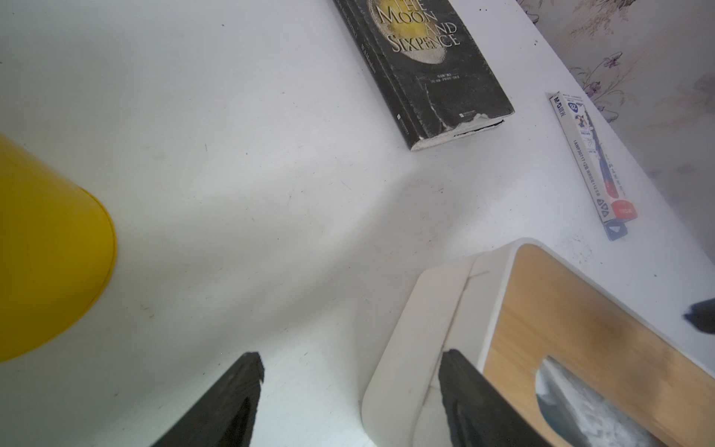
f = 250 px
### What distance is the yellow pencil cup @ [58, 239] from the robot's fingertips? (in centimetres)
The yellow pencil cup @ [58, 239] lies roughly 12.9 cm from the fingertips.

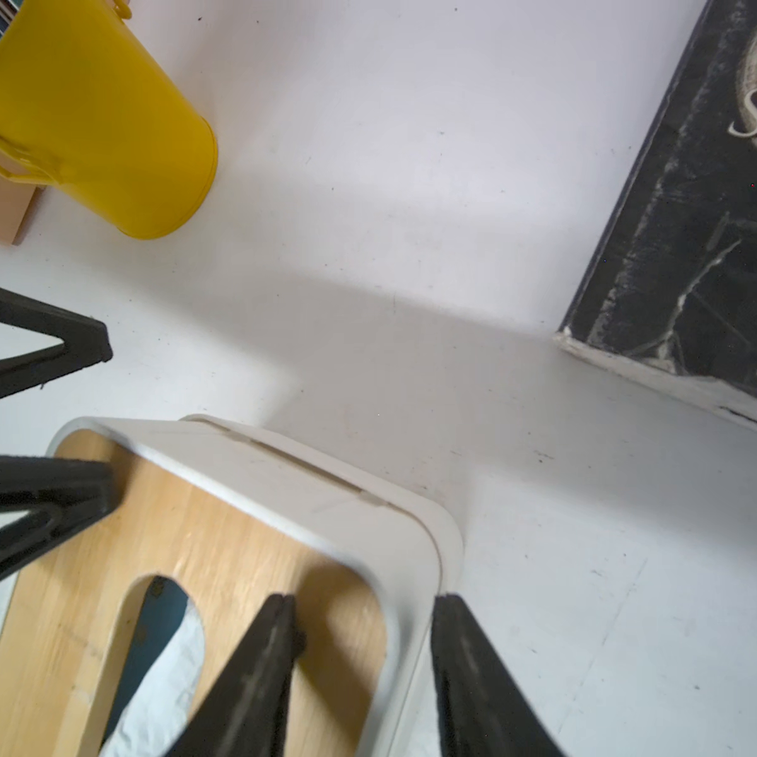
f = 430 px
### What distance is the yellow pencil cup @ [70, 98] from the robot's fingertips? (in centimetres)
The yellow pencil cup @ [70, 98] lies roughly 24.0 cm from the fingertips.

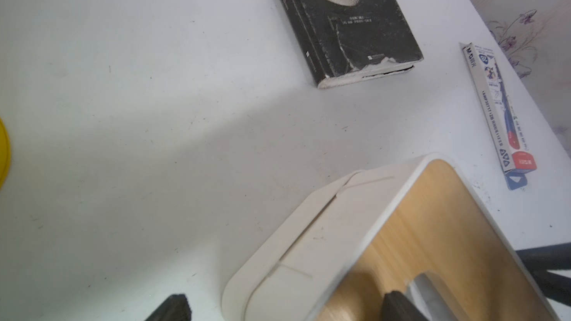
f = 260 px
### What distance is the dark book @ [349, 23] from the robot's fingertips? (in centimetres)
The dark book @ [349, 23] lies roughly 27.1 cm from the fingertips.

